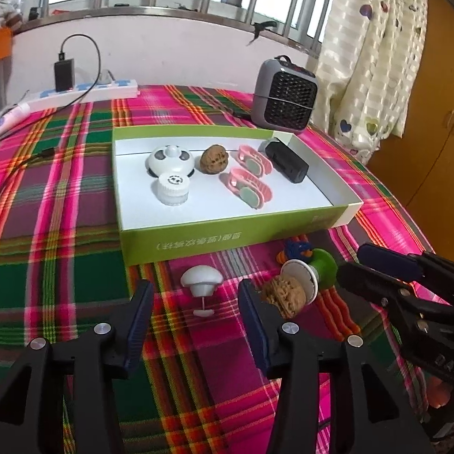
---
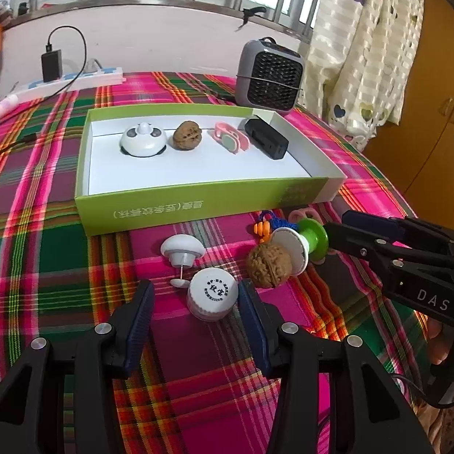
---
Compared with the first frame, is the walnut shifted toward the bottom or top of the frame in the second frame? Bottom.
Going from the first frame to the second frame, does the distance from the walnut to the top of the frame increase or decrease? Increase.
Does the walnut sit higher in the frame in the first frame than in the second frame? Yes.
